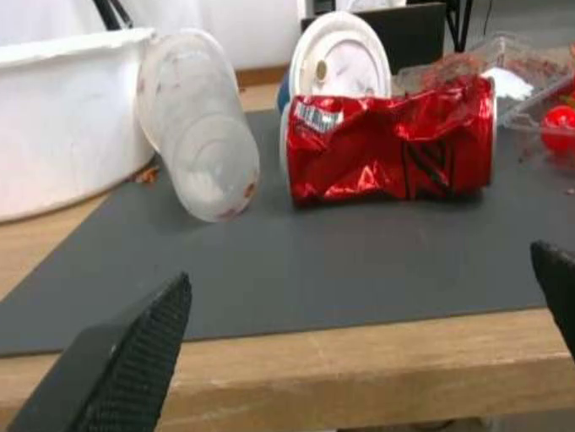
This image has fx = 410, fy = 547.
Compute the depth of the point at (50, 344) in camera coordinates. Report lengths in centimetres. Just the number.
Answer: 20.5
What's the camera's distance to the point at (315, 392)? Report lengths in centimetres. Just the number.
Answer: 16.2
What's the z-distance of the point at (389, 372) from the camera? Report lengths in centimetres. Just the number.
Answer: 15.7
If I'm looking through this camera, how far away is the point at (147, 72)? Report lengths in centimetres. Just the number.
Answer: 35.3
Quick one: depth of the point at (452, 160)? Report lengths in centimetres. Just the number.
Answer: 24.9
